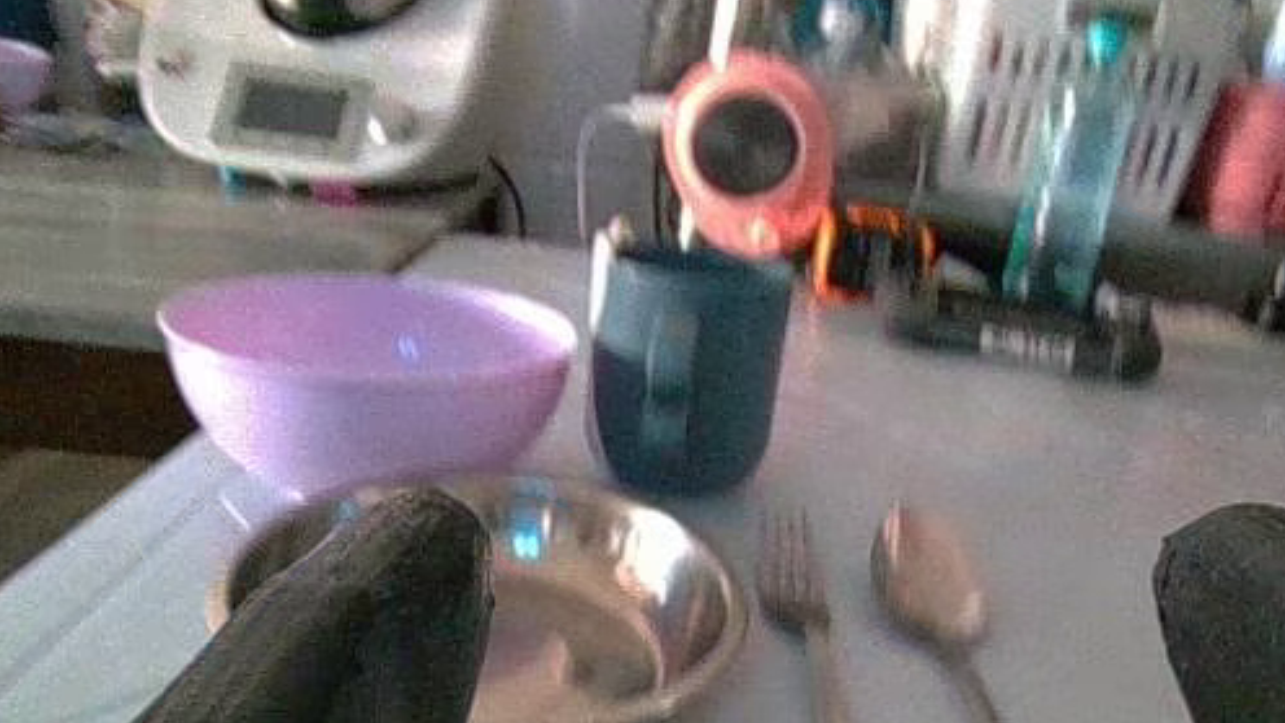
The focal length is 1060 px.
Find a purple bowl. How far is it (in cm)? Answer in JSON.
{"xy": [338, 382], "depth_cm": 31.8}
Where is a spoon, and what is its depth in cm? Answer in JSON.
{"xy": [926, 581], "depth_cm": 36.1}
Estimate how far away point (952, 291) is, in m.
0.735
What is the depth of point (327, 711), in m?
0.066
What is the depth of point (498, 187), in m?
1.133
